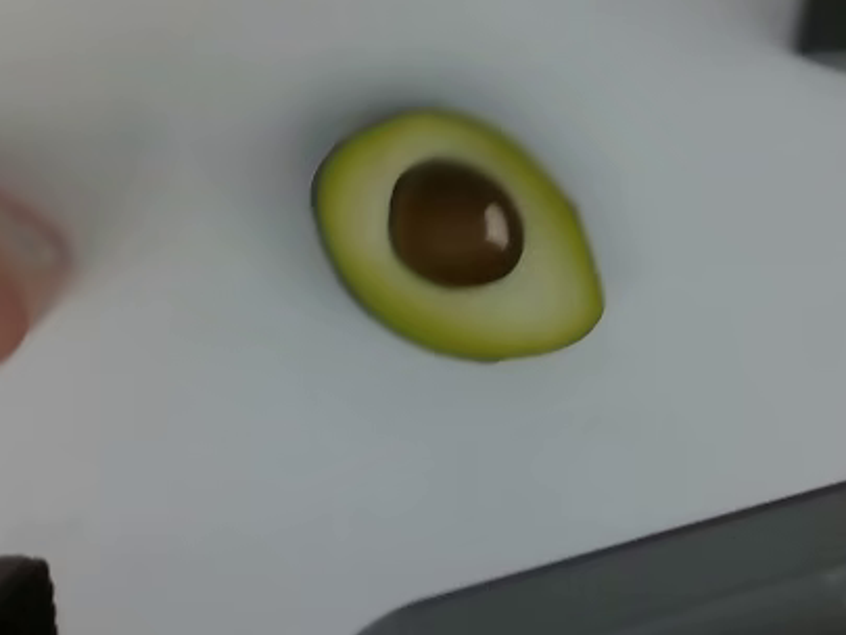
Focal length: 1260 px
distance, fingertips to the avocado seen at (456, 241): 0.204 metres
